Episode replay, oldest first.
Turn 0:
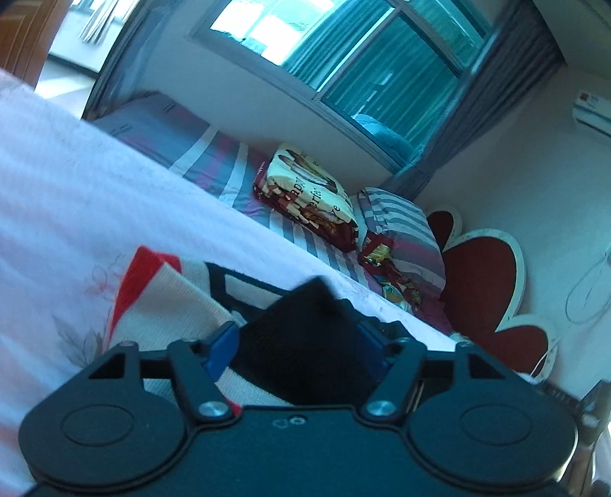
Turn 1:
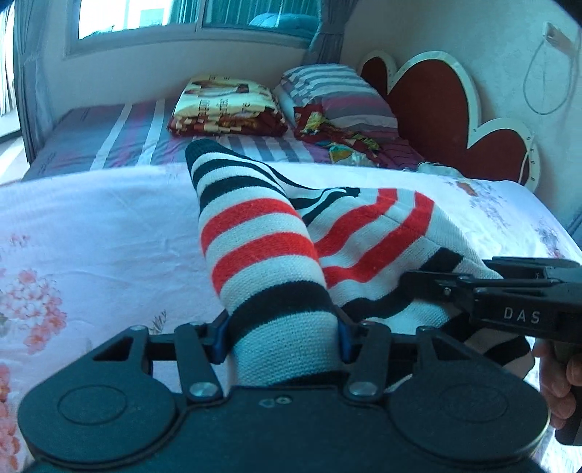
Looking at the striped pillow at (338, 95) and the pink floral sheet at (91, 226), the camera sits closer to the pink floral sheet.
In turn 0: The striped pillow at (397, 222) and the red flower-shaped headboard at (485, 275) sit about 60 centimeters from each other.
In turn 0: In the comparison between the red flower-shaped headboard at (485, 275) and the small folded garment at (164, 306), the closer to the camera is the small folded garment.
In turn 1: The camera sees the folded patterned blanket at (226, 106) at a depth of 97 centimeters.
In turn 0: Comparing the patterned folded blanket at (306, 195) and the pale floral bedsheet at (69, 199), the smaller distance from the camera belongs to the pale floral bedsheet.
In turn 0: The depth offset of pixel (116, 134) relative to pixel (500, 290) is -48 centimeters.
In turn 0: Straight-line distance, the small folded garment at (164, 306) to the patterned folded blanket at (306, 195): 97 centimeters.
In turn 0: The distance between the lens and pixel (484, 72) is 121 centimeters.
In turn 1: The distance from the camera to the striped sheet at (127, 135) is 95 centimeters.
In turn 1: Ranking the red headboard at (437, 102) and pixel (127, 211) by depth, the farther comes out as the red headboard at (437, 102).
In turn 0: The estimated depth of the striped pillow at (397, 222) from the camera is 136 centimeters.
